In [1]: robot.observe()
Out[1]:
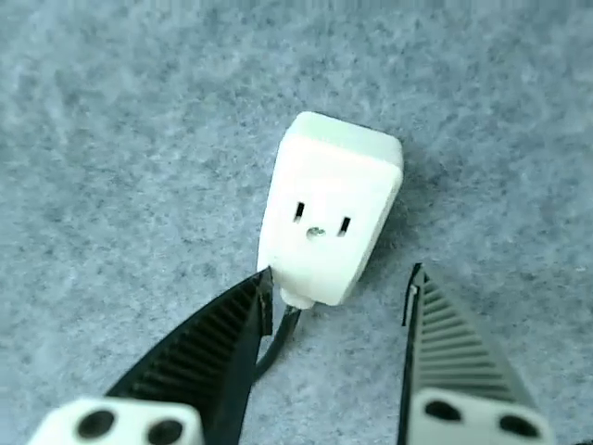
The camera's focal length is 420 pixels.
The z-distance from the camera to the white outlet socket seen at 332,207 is 10.9 cm.
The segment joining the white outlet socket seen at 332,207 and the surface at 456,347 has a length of 4.4 cm.
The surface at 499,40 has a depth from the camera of 10.1 cm.
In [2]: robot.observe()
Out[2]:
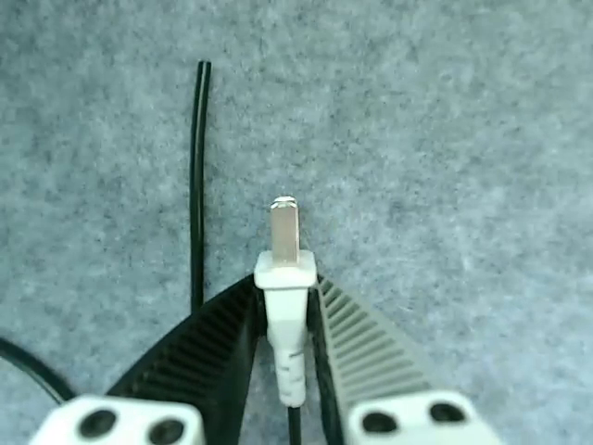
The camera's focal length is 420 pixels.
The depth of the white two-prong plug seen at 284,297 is 11.8 cm.
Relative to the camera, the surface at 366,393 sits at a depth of 8.4 cm.
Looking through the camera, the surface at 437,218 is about 15.1 cm away.
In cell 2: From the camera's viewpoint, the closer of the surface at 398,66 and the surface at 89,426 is the surface at 89,426.
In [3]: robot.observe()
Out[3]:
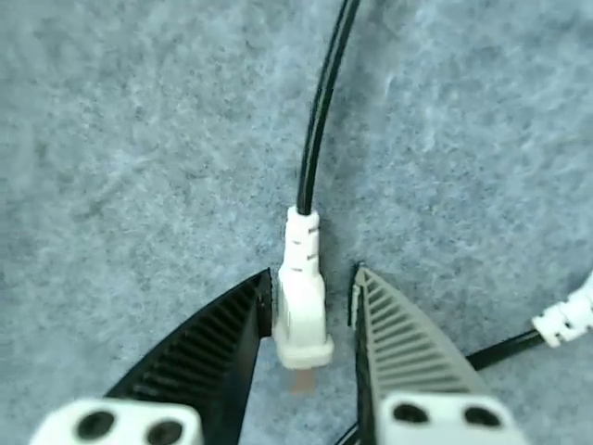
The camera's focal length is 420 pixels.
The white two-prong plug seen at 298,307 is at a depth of 11.0 cm.
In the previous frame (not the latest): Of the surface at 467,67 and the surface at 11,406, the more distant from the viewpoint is the surface at 11,406.
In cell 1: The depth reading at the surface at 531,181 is 12.2 cm.
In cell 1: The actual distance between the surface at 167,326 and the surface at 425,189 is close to 10.4 cm.
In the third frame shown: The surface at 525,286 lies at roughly 11.7 cm from the camera.
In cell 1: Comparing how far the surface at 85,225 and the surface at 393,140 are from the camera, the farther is the surface at 85,225.
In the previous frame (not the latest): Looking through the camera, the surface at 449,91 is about 14.1 cm away.
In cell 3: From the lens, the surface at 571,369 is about 12.6 cm away.
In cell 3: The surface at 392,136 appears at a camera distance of 10.6 cm.
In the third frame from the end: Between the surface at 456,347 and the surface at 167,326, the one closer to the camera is the surface at 456,347.
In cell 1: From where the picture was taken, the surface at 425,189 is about 12.4 cm away.
